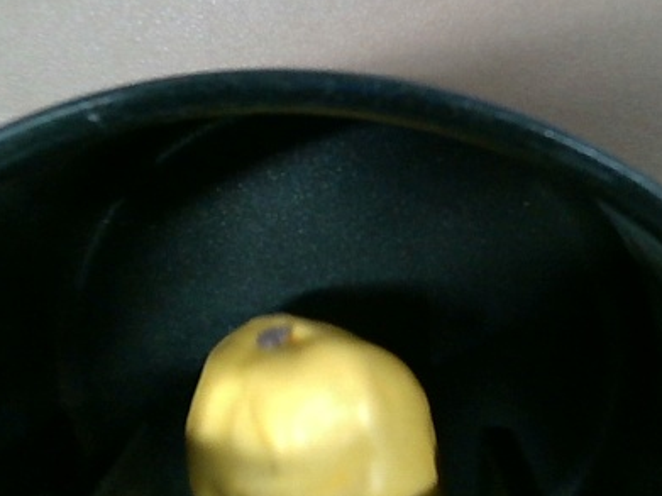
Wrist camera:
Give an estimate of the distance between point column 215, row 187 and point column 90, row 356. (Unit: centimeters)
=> Approx. 6.0 cm.
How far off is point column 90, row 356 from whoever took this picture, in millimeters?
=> Approx. 184 mm.
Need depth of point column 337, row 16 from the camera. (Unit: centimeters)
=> Approx. 15.4 cm.
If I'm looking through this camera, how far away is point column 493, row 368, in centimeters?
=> Approx. 17.7 cm.
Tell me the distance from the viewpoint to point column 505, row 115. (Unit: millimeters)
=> Approx. 74 mm.
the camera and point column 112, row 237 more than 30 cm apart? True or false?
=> False.
